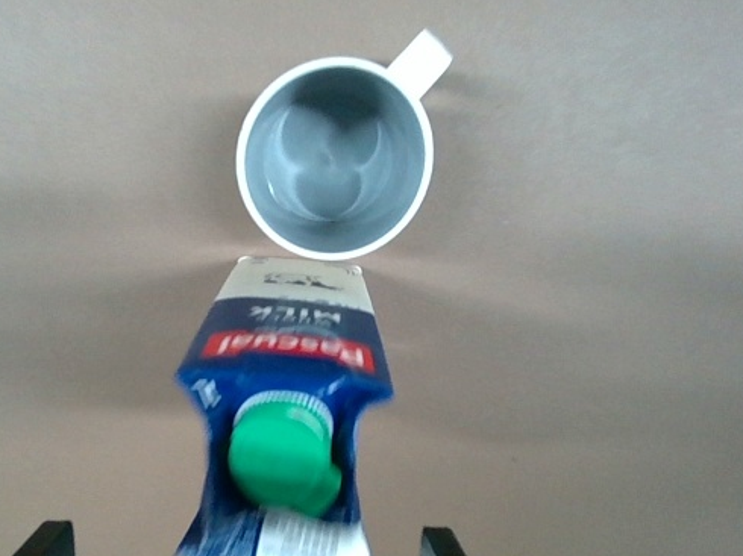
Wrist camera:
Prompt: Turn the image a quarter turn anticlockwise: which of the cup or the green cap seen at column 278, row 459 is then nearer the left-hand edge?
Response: The cup.

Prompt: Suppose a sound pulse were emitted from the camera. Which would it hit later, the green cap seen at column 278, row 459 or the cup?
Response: The cup.

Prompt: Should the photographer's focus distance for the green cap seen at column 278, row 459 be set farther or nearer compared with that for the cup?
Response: Nearer.

